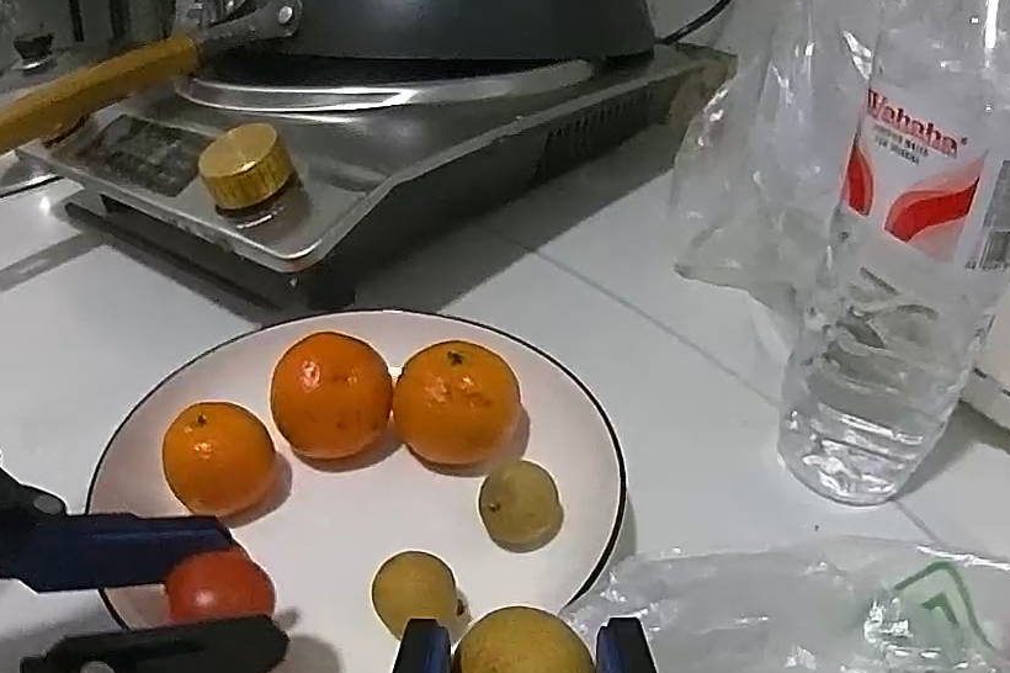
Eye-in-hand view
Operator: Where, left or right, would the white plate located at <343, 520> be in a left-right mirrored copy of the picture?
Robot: right
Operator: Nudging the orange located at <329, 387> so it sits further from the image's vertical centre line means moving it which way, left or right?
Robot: left
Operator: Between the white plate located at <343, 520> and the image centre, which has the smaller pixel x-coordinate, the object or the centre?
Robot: the object
